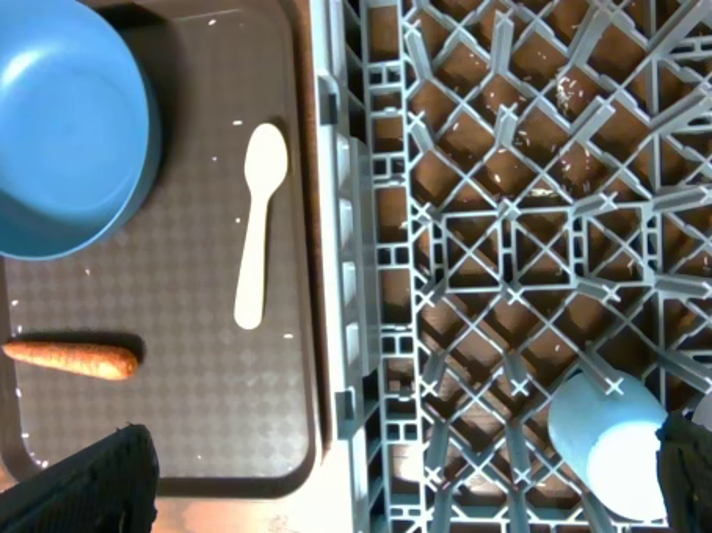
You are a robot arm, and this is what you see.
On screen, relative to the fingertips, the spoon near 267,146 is higher.
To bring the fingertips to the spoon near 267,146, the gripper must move 103 mm to the left, 1 mm up and 329 mm forward.
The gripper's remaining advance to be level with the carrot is 275 mm.
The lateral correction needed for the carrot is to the left.
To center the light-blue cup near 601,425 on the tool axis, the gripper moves 115 mm to the right and 123 mm down.
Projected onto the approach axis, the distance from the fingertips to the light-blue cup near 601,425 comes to 155 mm.
